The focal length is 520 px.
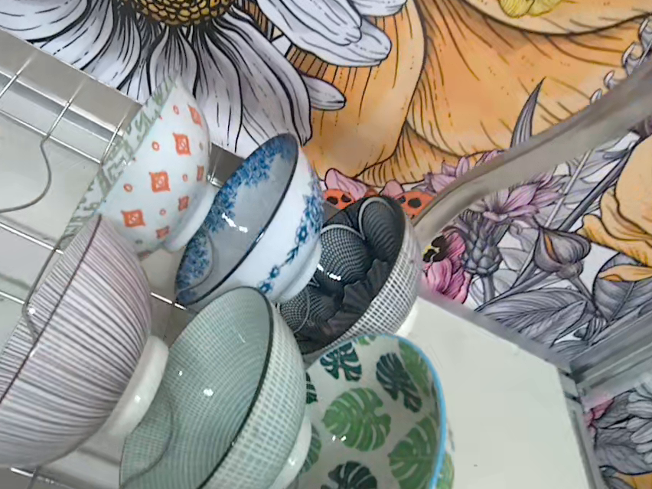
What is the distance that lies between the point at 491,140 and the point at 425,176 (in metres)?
0.058

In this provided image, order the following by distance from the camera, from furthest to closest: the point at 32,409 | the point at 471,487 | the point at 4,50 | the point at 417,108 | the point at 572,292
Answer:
1. the point at 572,292
2. the point at 417,108
3. the point at 471,487
4. the point at 4,50
5. the point at 32,409

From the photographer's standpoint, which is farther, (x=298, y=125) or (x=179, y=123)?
(x=298, y=125)

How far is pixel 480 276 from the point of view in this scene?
57.3 cm

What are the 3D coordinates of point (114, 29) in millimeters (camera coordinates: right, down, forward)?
(-172, -159, 412)

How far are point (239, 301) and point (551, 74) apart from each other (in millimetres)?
310

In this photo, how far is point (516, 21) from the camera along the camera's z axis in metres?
0.413

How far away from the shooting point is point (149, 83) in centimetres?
44.2

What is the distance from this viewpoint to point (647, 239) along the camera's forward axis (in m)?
0.535

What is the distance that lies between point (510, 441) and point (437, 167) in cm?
23.5

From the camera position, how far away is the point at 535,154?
321mm

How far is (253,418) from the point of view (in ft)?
0.617

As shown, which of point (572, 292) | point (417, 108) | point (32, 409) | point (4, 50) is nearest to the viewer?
point (32, 409)

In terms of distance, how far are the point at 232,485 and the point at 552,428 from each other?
41.4 centimetres

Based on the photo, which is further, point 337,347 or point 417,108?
point 417,108

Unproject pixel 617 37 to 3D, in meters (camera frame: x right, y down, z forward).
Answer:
(0.198, -0.132, 0.421)

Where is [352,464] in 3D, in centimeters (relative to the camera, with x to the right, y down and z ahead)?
(1.4, 12.1, 29.2)

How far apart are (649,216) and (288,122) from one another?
332 mm

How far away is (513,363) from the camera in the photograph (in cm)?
54.4

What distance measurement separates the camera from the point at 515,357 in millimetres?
550

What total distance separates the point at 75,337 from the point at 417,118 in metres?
0.353

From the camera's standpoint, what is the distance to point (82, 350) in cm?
17.2
